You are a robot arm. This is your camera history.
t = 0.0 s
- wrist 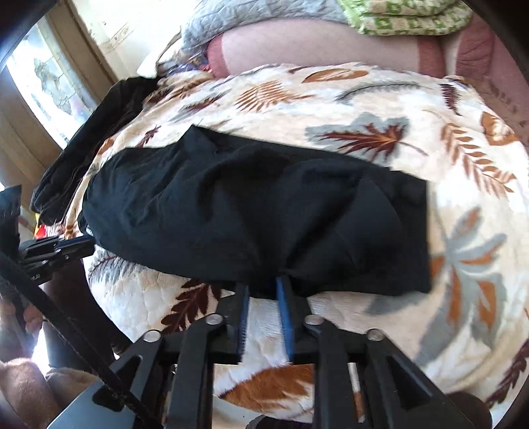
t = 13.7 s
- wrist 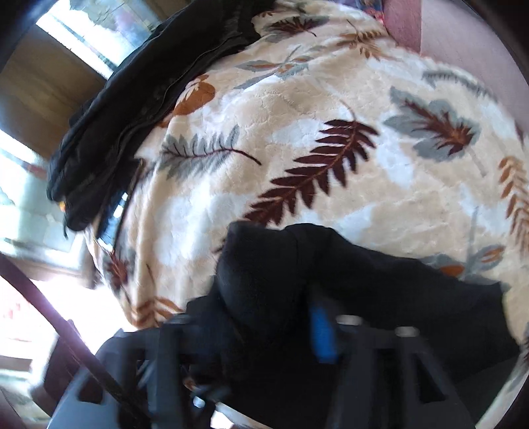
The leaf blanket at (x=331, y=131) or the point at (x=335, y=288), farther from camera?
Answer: The leaf blanket at (x=331, y=131).
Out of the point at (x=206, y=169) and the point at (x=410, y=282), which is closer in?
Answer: The point at (x=410, y=282).
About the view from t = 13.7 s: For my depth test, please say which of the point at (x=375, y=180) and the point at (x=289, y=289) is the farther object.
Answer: The point at (x=375, y=180).
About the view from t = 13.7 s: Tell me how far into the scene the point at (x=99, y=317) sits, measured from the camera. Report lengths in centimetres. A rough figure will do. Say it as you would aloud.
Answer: Eighty centimetres.
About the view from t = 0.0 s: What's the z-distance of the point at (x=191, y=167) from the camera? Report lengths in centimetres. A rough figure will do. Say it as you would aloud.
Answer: Twenty-two centimetres.
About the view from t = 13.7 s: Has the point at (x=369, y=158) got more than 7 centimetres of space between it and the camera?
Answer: Yes.
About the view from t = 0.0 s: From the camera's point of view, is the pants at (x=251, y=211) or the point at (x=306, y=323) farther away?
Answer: The pants at (x=251, y=211).
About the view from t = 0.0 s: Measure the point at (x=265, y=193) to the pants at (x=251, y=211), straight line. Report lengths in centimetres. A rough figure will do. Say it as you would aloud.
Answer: Two centimetres.
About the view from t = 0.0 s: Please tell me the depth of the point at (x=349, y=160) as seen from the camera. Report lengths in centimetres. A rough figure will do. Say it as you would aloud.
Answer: Sixteen centimetres.
